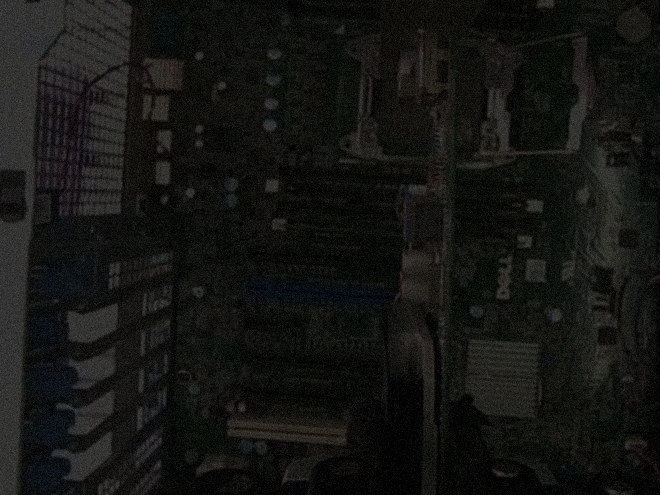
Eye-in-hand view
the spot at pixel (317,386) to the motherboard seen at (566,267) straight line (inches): 6.4
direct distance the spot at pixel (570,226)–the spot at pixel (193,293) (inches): 8.9
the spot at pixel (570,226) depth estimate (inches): 14.3
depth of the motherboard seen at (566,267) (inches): 14.4
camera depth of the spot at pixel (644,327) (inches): 14.3
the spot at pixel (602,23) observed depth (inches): 13.9
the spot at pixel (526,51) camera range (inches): 14.1
